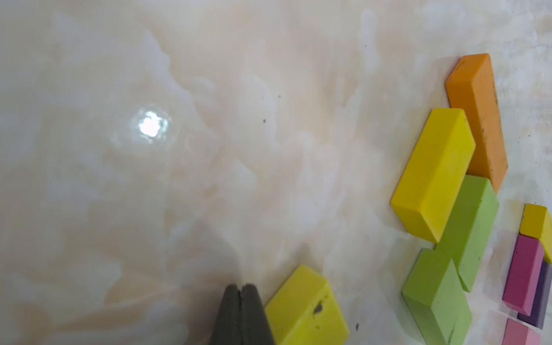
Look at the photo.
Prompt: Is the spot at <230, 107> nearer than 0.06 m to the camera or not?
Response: No

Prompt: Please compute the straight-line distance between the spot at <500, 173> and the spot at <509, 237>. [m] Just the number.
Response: 0.116

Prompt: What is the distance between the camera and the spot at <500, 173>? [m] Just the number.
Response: 0.217

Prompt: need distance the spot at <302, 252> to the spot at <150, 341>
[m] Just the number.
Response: 0.059

